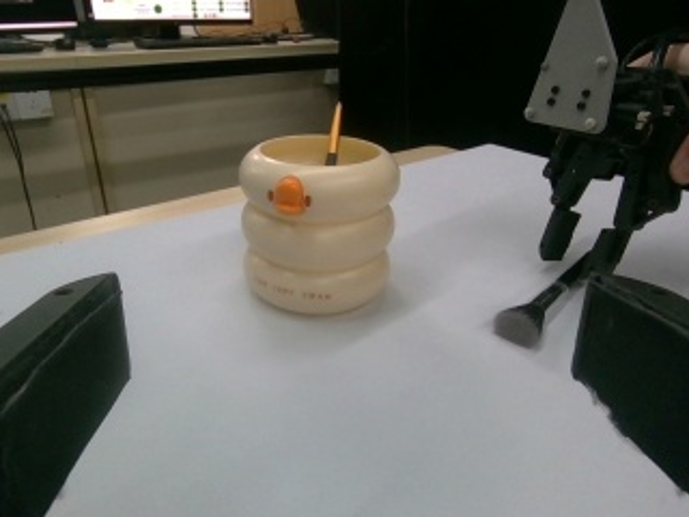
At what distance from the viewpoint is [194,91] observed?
150.2cm

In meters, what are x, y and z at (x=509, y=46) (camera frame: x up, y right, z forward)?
(0.542, 0.417, 1.229)

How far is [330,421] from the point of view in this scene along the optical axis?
22.9cm

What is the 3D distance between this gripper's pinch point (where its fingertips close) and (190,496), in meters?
0.13

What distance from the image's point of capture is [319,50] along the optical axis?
170.1 centimetres

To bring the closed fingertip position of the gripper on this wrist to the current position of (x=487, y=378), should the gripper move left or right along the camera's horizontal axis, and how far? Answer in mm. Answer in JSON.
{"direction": "right", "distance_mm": 79}

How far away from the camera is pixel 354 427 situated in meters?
0.23

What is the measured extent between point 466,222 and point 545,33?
0.92 metres

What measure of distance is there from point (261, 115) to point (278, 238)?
154.6cm

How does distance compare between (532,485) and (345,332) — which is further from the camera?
(345,332)

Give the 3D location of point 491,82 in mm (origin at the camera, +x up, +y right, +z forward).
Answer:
(472, 393, 1293)

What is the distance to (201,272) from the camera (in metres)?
0.35

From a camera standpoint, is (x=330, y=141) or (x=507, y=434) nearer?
(x=507, y=434)

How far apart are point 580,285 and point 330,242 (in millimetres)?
200

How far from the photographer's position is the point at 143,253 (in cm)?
37.1

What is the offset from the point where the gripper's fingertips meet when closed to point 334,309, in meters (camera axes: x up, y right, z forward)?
(-0.025, -0.006, 0.186)

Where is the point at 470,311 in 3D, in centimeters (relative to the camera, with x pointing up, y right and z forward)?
(-3.6, 8.4, 32.3)

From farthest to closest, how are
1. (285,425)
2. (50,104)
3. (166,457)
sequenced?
1. (50,104)
2. (285,425)
3. (166,457)

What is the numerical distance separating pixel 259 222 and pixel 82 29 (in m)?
1.62

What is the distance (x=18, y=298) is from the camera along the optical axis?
304 millimetres

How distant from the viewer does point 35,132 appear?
3.983 ft

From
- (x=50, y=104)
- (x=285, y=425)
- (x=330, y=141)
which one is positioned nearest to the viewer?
(x=285, y=425)

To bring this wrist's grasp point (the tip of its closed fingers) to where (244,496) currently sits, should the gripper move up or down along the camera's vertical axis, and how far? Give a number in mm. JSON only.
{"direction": "down", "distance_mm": 91}

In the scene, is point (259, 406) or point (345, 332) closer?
point (259, 406)

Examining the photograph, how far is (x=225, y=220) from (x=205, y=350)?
7.53 inches

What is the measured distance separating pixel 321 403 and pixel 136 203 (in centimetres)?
146.4

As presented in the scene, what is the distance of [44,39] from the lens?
1.44 meters
